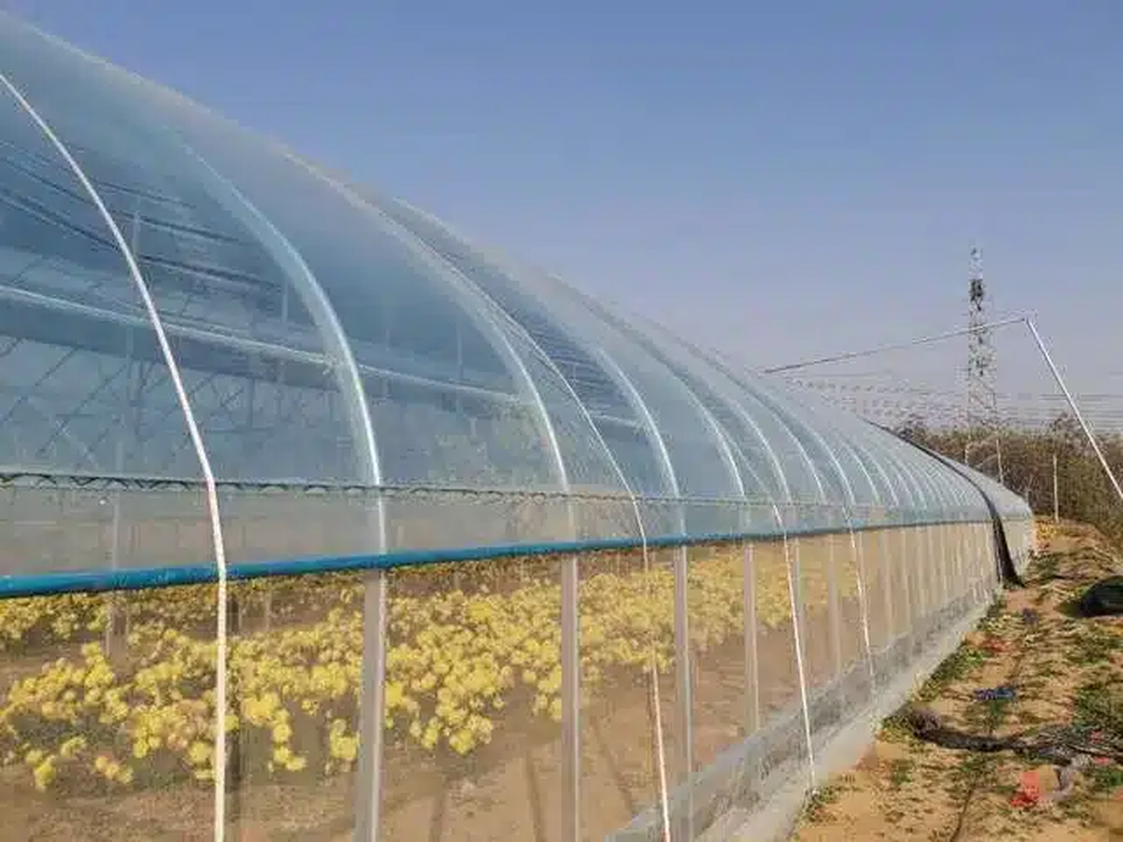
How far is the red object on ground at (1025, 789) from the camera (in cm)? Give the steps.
Edge pixels: (1028, 770), (1028, 808)
True span ≈ 29.6 cm
Span in the image = 808 - 770 = 38 px
Focal length ≈ 1060 px
Depth = focal length × true span / span in the image = 1060 × 29.6 / 38 = 825.7 cm
